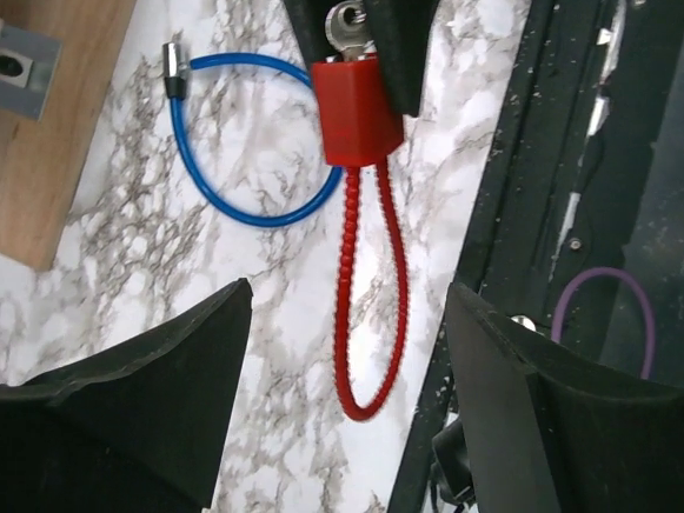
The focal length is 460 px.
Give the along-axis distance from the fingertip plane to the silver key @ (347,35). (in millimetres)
It's 52 millimetres.

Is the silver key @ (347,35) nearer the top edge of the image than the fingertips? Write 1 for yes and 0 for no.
1.

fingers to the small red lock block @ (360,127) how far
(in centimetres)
Around 5.3 centimetres to the small red lock block @ (360,127).

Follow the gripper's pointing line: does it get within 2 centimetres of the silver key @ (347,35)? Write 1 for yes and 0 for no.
0

